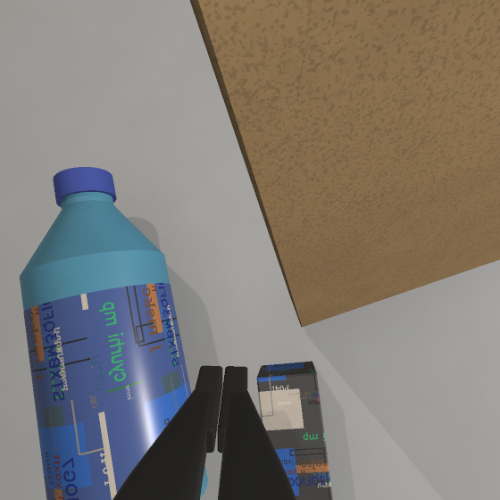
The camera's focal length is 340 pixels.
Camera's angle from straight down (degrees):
10
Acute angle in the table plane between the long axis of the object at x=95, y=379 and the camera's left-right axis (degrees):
77
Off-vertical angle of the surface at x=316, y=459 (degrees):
90
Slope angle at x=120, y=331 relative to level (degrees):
38
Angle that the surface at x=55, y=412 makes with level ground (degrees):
15
